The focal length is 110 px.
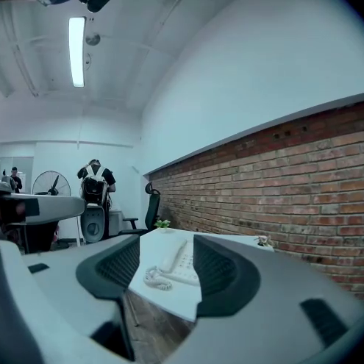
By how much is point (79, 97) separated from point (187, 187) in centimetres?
301.7

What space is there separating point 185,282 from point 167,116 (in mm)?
1724

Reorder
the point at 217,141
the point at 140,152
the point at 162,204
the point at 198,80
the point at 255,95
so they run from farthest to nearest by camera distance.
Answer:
the point at 140,152 → the point at 162,204 → the point at 198,80 → the point at 217,141 → the point at 255,95

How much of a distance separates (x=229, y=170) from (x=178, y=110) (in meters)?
0.936

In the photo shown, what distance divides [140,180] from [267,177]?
2.290 metres

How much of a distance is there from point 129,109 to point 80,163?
1774mm

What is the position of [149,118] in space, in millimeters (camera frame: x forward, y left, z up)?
(2089, 670, 1365)

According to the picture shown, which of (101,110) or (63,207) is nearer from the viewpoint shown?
(63,207)

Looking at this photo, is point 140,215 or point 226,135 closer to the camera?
point 226,135

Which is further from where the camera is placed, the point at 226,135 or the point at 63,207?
the point at 226,135

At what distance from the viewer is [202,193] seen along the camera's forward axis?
1139mm

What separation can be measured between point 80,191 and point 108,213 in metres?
0.495

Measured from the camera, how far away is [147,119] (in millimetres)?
2156

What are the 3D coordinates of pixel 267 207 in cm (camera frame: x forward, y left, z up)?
(65.3, -56.9, -16.3)

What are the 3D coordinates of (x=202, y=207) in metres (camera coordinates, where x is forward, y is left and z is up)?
(1.125, -0.213, -0.254)

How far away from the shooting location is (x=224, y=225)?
3.000 feet

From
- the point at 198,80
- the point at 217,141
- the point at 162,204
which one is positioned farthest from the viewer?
the point at 162,204

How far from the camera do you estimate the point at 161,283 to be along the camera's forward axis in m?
0.284

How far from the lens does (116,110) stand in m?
2.138

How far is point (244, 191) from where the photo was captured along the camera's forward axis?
79.0cm

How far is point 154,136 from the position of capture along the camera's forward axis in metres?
1.826

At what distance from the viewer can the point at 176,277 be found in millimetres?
312

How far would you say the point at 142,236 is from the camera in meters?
0.688
